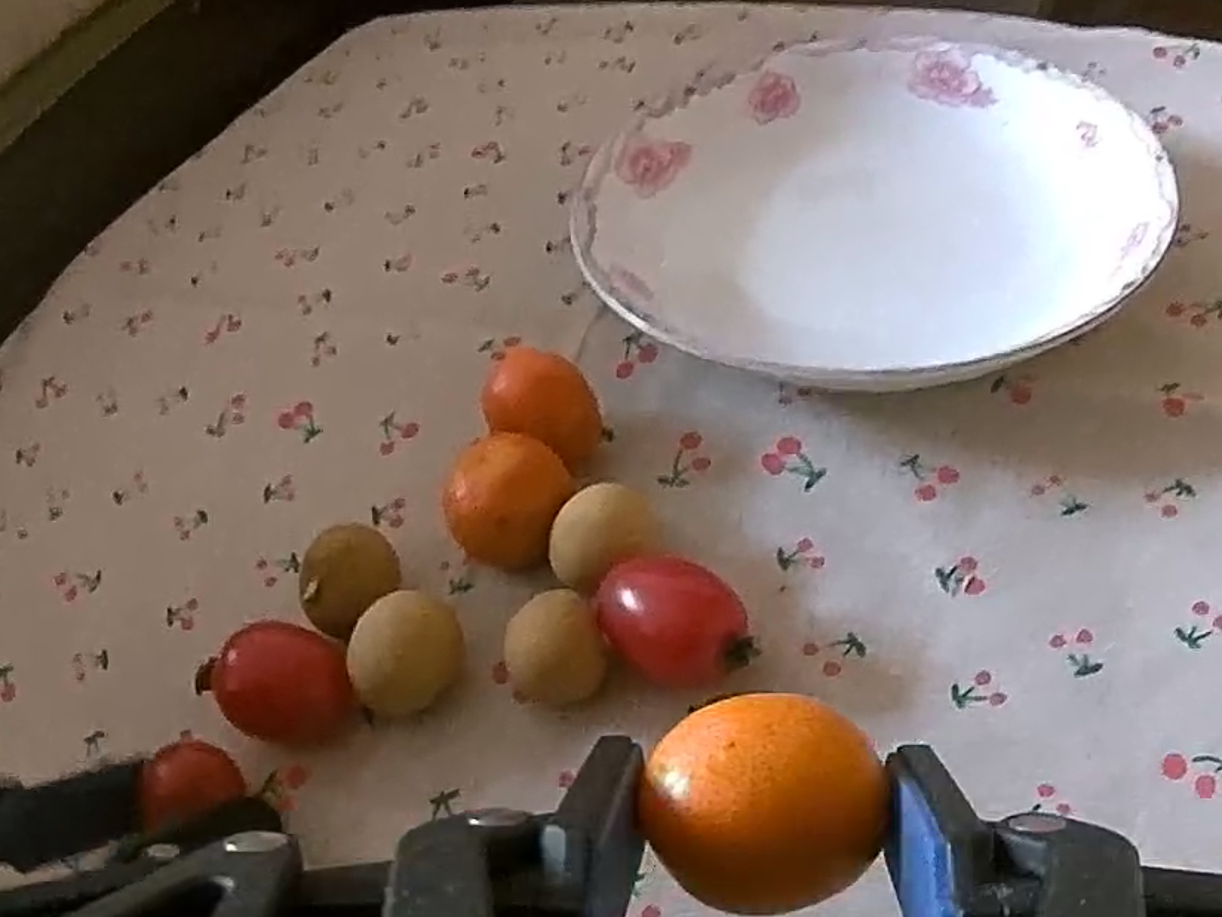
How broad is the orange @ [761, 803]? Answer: Approx. 2.8 cm
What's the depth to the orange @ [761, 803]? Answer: Approx. 12.3 cm
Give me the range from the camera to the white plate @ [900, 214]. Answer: Approx. 35.6 cm
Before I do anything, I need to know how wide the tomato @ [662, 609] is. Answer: Approx. 3.6 cm
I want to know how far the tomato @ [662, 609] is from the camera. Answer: Approx. 24.7 cm
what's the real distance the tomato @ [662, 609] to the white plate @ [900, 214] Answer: Approx. 17.6 cm
